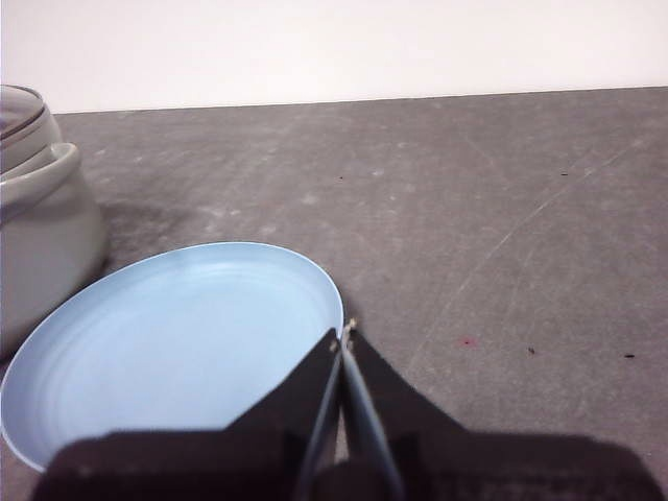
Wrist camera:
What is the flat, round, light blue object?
Plate
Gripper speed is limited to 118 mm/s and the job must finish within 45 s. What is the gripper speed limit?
The gripper speed limit is 118 mm/s.
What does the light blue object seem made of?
Smooth plastic
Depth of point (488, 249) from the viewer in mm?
370 mm
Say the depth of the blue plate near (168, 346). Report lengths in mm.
313 mm
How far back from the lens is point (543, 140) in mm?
533 mm
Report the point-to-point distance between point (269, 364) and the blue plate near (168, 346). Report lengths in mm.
75 mm
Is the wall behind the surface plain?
Yes
